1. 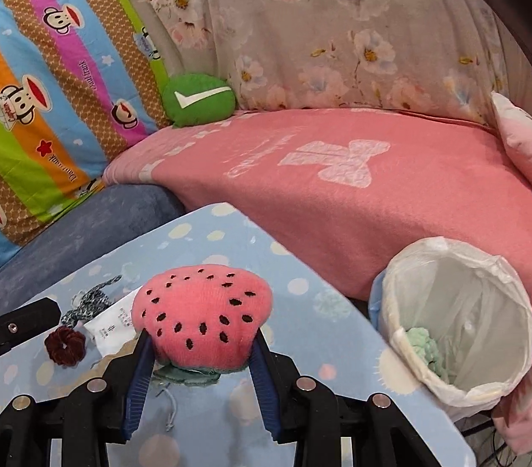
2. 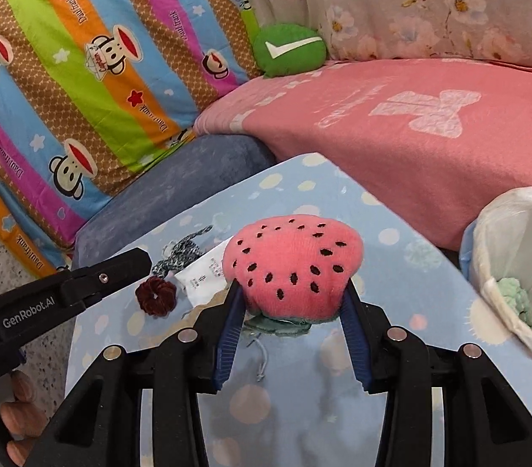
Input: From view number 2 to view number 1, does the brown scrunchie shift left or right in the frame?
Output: Left.
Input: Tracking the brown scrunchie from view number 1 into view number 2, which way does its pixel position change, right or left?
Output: Right.
